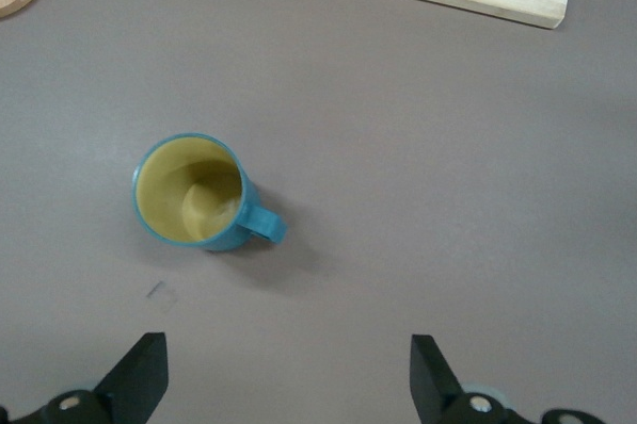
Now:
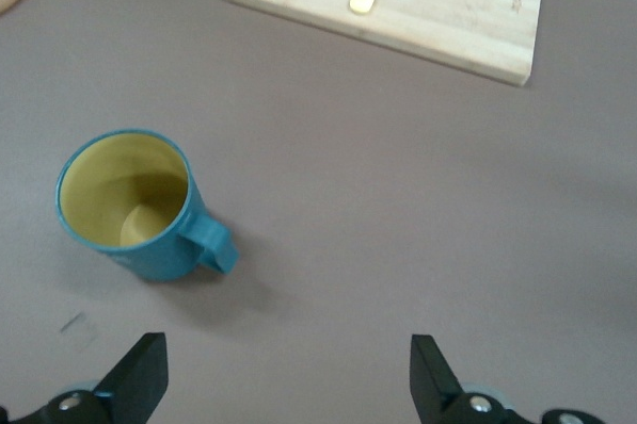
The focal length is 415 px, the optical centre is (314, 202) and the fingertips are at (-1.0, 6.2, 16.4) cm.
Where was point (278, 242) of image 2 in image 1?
[319, 209]
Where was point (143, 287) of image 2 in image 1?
[208, 256]
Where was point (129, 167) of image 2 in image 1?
[184, 160]
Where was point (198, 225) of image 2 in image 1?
[254, 215]
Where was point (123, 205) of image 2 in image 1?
[181, 187]
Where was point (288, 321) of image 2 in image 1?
[332, 279]
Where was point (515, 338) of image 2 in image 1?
[535, 281]
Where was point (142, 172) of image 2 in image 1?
[195, 161]
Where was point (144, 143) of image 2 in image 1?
[196, 143]
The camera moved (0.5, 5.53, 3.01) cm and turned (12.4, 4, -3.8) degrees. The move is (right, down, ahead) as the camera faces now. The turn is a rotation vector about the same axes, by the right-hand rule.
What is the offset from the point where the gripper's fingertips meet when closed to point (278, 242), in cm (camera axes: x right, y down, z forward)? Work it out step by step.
Match in image 1: (319, 209)
Lens distortion: small
With the camera's turn undone = (319, 209) rotated by (-12.4, -4, 3.8) degrees = (286, 300)
Shift in y = 300 - 242 = 58 px
Pixels from centre = 300 - 202 = 98 px
Depth = (focal length * move down - pixels from centre * move ahead) / shift = (415 * 5.53 - 98 * 3.01) / 58 = (2294.95 - 294.98) / 58 = 1999.97 / 58 = 34.5 cm
Right of the camera = (x - centre x) * depth / focal length = (278 - 314) * 34.5 / 415 = -3.0 cm
Down from the camera = (y - centre y) * depth / focal length = (242 - 202) * 34.5 / 415 = 3.3 cm
From the fingertips = (right, down, depth) - fingertips = (-3.0, 3.3, 34.5) - (-1.0, 6.2, 16.4) = (-2.0, -2.9, 18.1) cm
Would closing now pinch that exact spot? no
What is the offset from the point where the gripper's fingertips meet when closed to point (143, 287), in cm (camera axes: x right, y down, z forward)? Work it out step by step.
Match in image 1: (208, 256)
Lens distortion: small
With the camera's turn undone = (208, 256) rotated by (-12.4, -4, 3.8) degrees = (163, 345)
Shift in y = 345 - 287 = 58 px
Pixels from centre = 345 - 202 = 143 px
Depth = (focal length * move down - pixels from centre * move ahead) / shift = (415 * 5.53 - 143 * 3.01) / 58 = (2294.95 - 430.43) / 58 = 1864.52 / 58 = 32.1 cm
Right of the camera = (x - centre x) * depth / focal length = (143 - 314) * 32.1 / 415 = -13.2 cm
Down from the camera = (y - centre y) * depth / focal length = (287 - 202) * 32.1 / 415 = 6.6 cm
From the fingertips = (right, down, depth) - fingertips = (-13.2, 6.6, 32.1) - (-1.0, 6.2, 16.4) = (-12.2, 0.4, 15.7) cm
Would closing now pinch that exact spot? no
